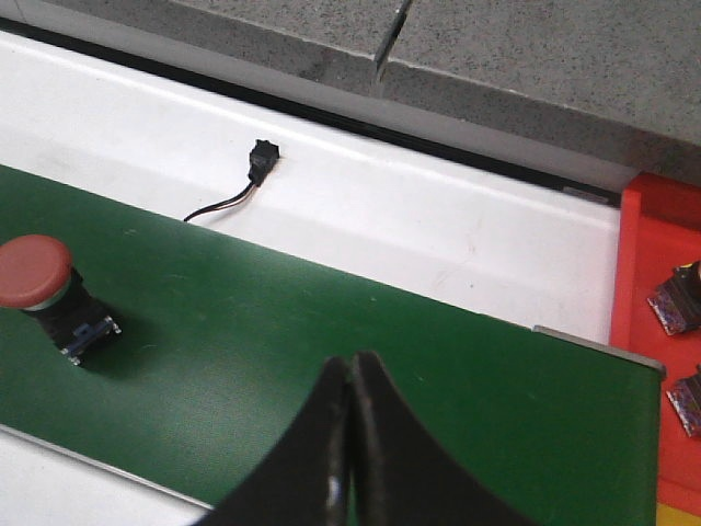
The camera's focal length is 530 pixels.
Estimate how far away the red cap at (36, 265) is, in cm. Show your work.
Real span ≈ 3.2 cm
Edge pixels: (36, 235), (36, 305)
Apparent span = 305 - 235 = 70 px
Depth = focal length × real span / apparent span = 530 × 3.2 / 70 = 24.2 cm
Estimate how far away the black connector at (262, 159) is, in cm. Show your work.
Real span ≈ 3.7 cm
Edge pixels: (251, 180), (271, 143)
Apparent span = √((271 - 251)² + (180 - 143)²) = 42 px
Depth = focal length × real span / apparent span = 530 × 3.7 / 42 = 46.7 cm
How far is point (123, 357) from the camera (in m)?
0.300
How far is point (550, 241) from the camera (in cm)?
43.1
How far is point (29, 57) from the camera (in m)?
0.520
